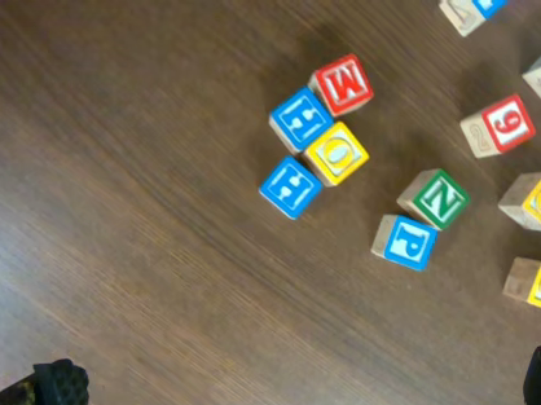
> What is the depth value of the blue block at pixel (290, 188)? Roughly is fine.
That's 11 inches.
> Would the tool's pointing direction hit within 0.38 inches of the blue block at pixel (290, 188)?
No
